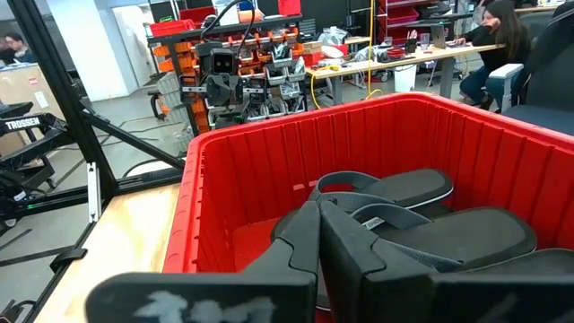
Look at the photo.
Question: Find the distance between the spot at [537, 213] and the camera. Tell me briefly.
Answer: Its depth is about 13.8 inches.

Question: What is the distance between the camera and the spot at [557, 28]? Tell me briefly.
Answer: That's 68.1 inches.

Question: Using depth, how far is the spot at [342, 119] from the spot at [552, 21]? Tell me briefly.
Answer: Estimated: 81.9 inches.

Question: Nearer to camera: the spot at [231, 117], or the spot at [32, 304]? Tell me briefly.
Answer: The spot at [32, 304], by the look of it.

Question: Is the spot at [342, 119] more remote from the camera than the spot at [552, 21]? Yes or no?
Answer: no

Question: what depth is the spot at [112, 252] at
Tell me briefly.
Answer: About 22.3 inches.

